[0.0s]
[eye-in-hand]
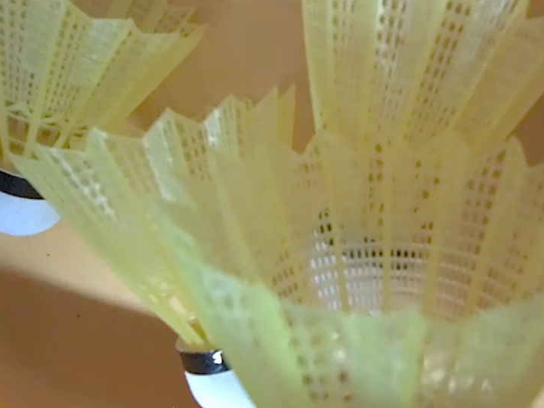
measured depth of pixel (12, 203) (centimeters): 16.0
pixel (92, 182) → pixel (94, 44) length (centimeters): 3.5
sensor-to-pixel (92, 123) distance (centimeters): 15.0
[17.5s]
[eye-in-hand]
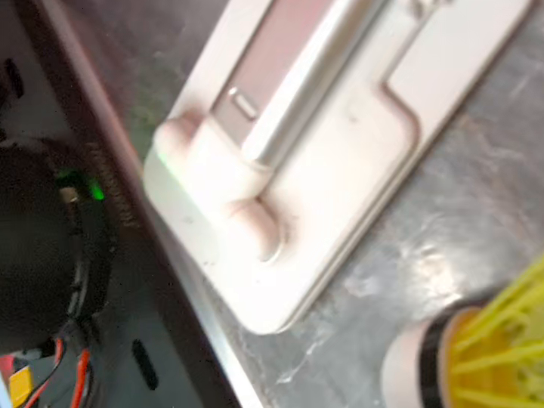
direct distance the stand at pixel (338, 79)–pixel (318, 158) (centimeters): 1.8
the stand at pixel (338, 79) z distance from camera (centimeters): 11.8
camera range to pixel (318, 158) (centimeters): 12.2
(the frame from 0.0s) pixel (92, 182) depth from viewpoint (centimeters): 11.9
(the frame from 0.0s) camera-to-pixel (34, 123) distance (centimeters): 14.5
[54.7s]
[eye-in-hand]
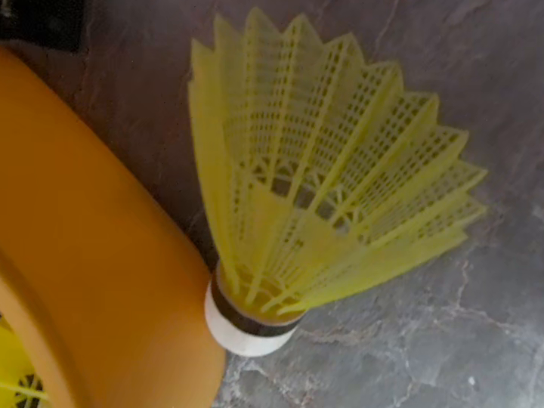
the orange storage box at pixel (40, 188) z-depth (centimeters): 13.2
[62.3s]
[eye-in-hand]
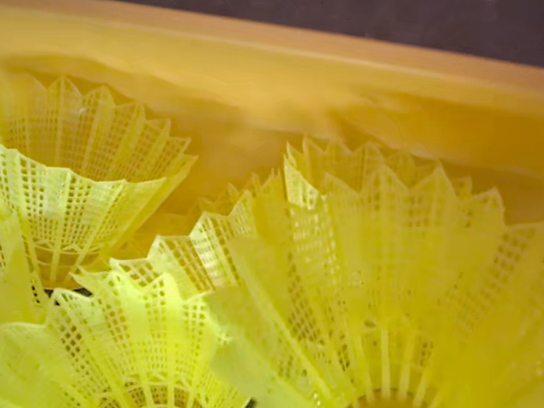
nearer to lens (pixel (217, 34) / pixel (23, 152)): pixel (217, 34)
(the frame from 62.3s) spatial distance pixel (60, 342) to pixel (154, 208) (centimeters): 4.2
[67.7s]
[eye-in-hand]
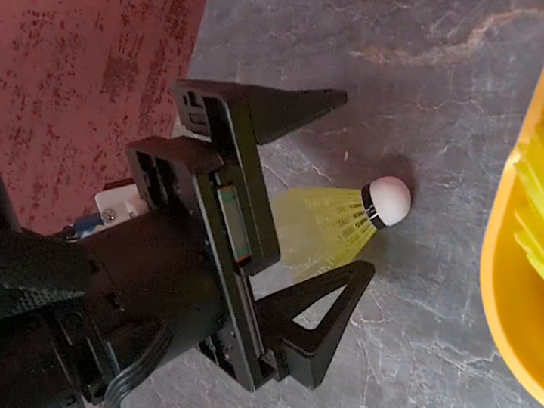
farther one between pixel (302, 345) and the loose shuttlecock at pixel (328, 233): loose shuttlecock at pixel (328, 233)
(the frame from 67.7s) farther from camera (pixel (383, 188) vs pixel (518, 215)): pixel (383, 188)
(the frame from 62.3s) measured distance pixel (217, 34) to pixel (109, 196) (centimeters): 5.8
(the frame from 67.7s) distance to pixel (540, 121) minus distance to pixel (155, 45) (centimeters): -39.5
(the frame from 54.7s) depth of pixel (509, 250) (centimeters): 12.0
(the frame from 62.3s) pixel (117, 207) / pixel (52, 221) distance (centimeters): 1.8
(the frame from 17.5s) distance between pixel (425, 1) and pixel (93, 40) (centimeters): 13.4
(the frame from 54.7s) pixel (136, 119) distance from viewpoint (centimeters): 17.1
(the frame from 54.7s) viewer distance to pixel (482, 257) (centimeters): 12.4
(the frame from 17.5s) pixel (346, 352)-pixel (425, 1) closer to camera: pixel (425, 1)
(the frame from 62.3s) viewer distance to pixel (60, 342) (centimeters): 14.5
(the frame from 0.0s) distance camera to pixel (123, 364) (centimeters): 17.4
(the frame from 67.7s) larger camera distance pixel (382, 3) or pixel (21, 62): pixel (21, 62)
